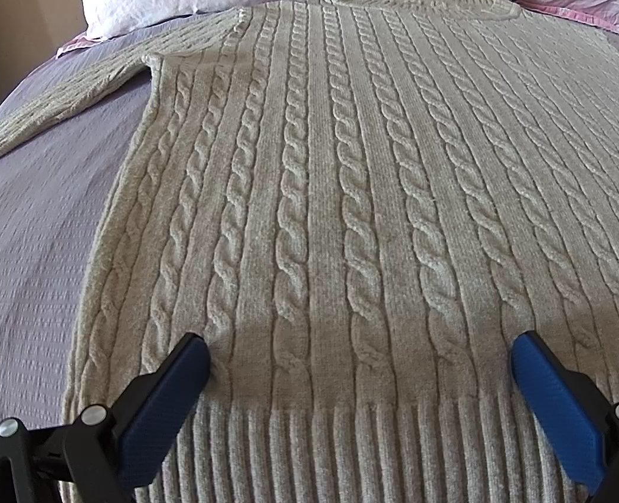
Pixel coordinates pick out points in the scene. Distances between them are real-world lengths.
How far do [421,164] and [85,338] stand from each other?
15.2cm

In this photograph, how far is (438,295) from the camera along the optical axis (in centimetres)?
11.3

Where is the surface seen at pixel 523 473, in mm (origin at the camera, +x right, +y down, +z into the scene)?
(58, 65, 76)

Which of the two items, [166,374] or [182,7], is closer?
[166,374]

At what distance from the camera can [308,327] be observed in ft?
0.371

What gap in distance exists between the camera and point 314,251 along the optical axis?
0.424 ft

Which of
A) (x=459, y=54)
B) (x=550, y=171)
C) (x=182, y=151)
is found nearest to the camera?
(x=550, y=171)

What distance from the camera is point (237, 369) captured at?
0.353ft

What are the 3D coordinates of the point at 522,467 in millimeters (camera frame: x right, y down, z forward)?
(58, 63, 78)

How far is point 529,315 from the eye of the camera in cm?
10.4

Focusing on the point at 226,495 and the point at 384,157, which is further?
the point at 384,157

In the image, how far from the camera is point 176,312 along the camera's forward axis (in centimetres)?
12.0

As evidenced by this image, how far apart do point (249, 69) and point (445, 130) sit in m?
0.136

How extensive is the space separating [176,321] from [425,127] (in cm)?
14.1

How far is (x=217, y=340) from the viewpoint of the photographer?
113 mm

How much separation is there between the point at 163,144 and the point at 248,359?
0.410 feet

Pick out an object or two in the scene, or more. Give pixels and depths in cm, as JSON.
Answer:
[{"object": "sweater", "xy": [364, 207], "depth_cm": 13.9}]

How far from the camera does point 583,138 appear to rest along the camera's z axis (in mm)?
154
